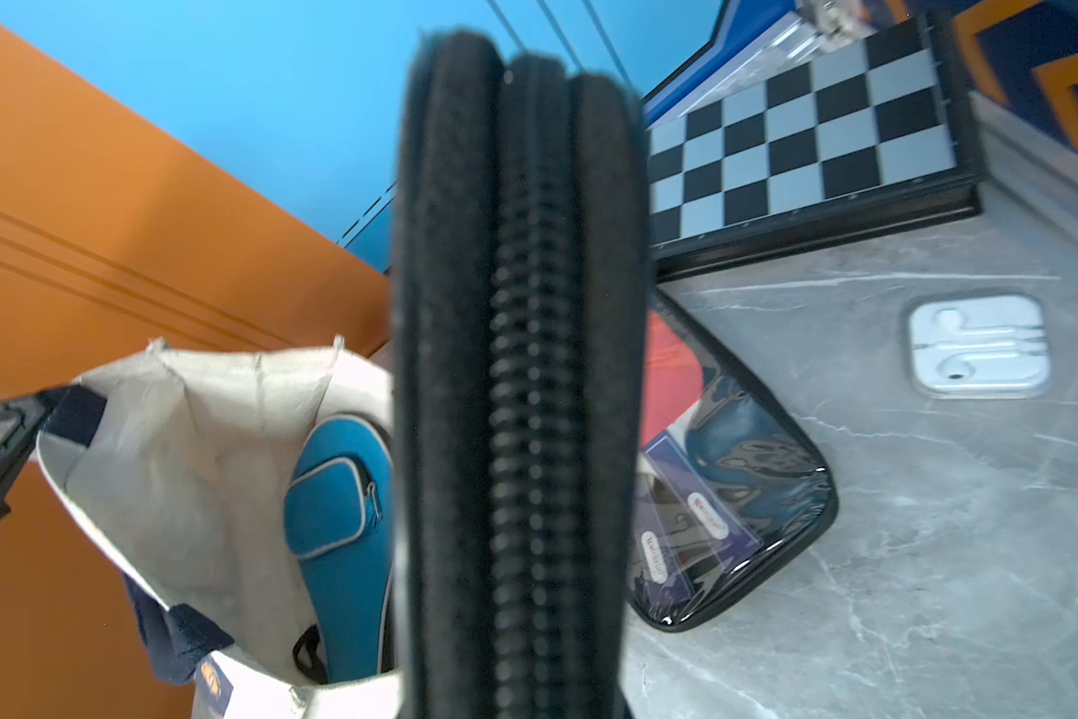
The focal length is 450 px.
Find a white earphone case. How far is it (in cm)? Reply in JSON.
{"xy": [980, 345], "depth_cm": 27.7}
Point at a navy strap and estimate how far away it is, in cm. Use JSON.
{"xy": [78, 417], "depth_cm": 32.1}
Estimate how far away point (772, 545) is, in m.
0.305
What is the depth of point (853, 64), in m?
0.365
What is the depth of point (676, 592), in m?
0.335
